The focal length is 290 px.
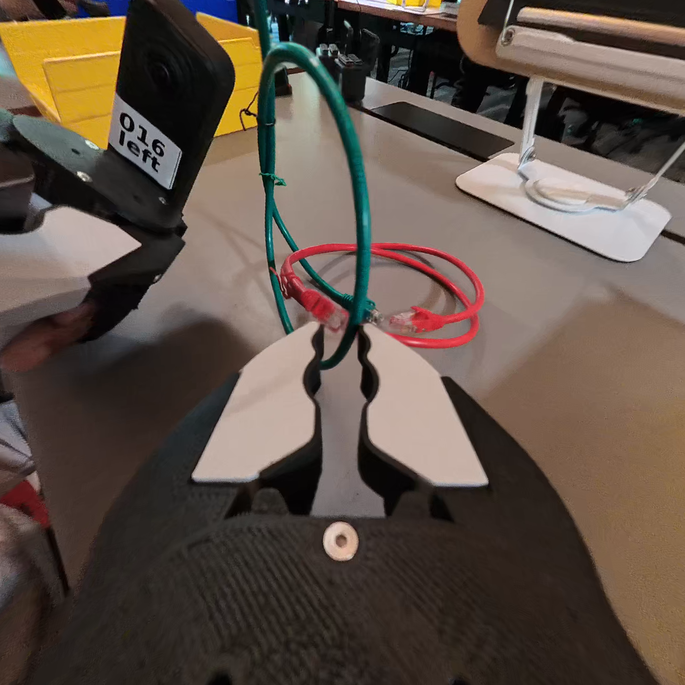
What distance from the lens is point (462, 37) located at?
0.293 m

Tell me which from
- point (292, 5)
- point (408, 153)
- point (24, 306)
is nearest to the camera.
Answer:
point (24, 306)

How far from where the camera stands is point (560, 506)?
60 millimetres

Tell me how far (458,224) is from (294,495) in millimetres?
324

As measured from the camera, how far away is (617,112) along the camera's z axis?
155.6 centimetres

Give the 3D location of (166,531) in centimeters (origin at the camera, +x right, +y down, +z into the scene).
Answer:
(-3.4, 3.6, 5.5)

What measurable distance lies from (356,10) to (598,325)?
227.3cm

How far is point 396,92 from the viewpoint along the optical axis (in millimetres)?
619

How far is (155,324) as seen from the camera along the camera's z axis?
0.756ft

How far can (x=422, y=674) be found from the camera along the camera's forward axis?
0.038m

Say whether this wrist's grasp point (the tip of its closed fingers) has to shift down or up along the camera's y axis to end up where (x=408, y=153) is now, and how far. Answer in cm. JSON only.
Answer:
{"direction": "up", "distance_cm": 28.3}

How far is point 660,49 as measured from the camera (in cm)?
21.3

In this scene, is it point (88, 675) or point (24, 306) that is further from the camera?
point (24, 306)

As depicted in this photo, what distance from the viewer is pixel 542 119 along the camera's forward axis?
158.2cm

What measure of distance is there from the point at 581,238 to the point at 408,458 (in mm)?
381

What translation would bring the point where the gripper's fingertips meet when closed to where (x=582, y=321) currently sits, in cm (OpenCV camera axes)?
(20.9, -1.1, 10.4)

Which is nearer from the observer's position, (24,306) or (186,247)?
(24,306)

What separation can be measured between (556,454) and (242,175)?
44.2 centimetres

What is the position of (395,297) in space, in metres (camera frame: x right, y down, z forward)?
(0.047, -0.041, 0.259)

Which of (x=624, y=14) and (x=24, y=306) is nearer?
(x=24, y=306)

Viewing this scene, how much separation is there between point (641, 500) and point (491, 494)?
18.7 cm

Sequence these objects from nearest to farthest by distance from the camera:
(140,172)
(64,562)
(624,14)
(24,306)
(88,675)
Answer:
1. (88,675)
2. (24,306)
3. (64,562)
4. (140,172)
5. (624,14)

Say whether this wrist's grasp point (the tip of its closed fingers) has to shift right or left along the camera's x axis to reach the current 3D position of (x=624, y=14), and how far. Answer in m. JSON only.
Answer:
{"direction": "right", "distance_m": 0.215}

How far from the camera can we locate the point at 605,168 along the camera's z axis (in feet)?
1.429

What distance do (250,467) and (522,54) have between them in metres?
0.391

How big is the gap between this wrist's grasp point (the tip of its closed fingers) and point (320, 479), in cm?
9.1

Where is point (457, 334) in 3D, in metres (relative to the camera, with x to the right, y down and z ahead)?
(0.095, -0.007, 0.237)
